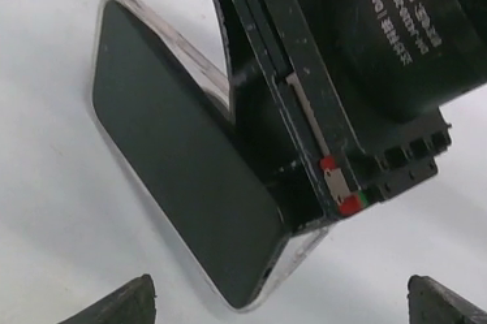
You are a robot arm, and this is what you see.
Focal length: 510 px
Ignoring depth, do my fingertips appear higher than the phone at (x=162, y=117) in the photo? No
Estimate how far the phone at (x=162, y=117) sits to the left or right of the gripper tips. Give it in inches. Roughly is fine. Left: 2 in
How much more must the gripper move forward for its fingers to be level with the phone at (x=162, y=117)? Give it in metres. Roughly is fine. Approximately 0.10 m
